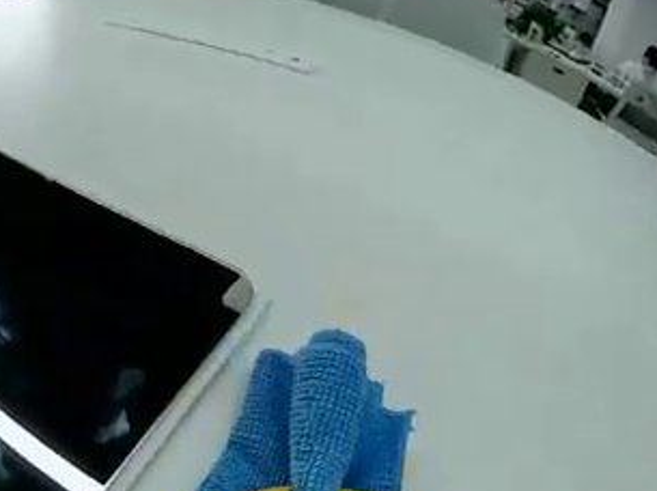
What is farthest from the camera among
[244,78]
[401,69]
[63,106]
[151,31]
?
[401,69]

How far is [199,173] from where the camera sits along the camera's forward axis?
25.5 centimetres

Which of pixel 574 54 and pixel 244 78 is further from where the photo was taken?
pixel 574 54

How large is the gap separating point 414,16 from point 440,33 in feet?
0.239

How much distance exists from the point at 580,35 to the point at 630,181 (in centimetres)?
593.0

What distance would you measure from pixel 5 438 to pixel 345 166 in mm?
257

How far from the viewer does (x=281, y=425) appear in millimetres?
120

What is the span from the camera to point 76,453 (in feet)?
0.358

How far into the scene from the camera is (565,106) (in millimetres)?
856

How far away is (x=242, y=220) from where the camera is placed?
9.02 inches

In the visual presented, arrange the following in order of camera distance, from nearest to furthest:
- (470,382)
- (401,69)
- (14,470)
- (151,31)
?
(14,470) → (470,382) → (151,31) → (401,69)

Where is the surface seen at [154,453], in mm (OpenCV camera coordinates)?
(-51, 61, 117)

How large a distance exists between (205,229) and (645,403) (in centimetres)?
26.0

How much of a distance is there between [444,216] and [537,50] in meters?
2.603

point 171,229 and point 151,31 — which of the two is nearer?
point 171,229

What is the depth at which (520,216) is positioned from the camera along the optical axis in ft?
1.084

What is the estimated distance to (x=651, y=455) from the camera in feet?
0.566

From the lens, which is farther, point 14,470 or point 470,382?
point 470,382

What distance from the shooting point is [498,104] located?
61.7 centimetres

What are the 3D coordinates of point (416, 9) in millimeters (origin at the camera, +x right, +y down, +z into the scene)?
(218, -564, 970)

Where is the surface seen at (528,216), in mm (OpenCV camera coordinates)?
(158, -25, 335)

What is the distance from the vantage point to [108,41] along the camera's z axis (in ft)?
1.447

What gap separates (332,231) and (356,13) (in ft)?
3.117
